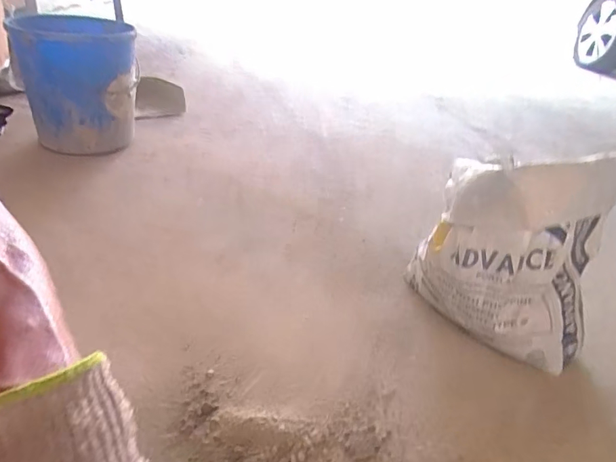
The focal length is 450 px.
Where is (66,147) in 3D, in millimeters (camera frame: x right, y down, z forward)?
(-720, -250, 1328)

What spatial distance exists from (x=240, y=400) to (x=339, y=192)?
0.690 m

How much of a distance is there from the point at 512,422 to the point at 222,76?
71.33 inches

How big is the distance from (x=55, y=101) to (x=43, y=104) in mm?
105

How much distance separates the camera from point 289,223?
1138 millimetres

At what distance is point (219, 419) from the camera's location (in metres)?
0.653

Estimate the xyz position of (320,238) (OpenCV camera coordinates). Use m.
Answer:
(0.028, 0.018, 1.058)

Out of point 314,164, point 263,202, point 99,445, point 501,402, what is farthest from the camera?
point 314,164

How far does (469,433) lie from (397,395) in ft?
0.382

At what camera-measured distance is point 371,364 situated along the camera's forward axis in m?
0.776

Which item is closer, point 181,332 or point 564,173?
point 564,173

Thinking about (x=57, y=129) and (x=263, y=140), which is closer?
(x=57, y=129)

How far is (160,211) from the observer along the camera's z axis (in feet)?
3.530

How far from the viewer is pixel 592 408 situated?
0.752 metres

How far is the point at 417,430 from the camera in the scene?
0.692 meters

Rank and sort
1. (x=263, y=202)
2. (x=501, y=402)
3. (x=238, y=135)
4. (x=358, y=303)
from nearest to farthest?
(x=501, y=402) < (x=358, y=303) < (x=263, y=202) < (x=238, y=135)

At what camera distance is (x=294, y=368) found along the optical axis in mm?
748

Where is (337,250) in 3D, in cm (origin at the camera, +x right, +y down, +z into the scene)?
(6.5, 4.5, 101.9)

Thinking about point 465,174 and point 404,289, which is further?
point 404,289

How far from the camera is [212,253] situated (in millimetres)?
1011

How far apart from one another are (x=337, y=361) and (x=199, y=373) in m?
0.230

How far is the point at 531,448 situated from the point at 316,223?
2.079 feet

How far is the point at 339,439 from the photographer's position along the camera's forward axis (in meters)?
0.654
